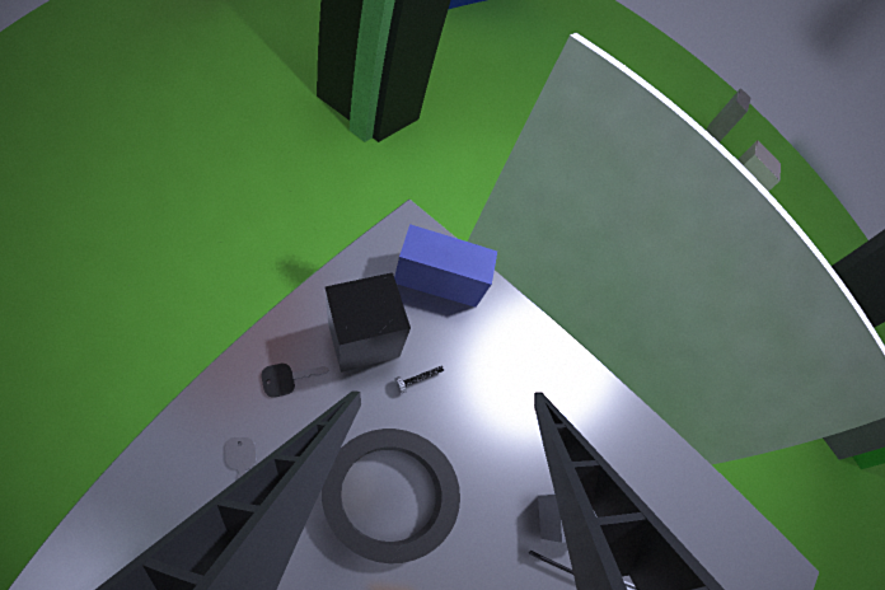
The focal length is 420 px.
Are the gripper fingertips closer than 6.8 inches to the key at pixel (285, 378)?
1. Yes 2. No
2. No
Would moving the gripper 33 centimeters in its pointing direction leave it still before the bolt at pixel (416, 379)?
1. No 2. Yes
1. No
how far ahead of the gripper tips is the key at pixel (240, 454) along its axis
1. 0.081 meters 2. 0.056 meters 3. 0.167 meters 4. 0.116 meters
4. 0.116 meters
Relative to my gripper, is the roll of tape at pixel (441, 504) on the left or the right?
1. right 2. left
2. left
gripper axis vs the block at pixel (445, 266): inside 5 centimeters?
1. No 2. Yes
2. Yes
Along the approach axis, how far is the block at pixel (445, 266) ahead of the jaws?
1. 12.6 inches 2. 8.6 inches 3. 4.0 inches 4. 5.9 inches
2. 8.6 inches
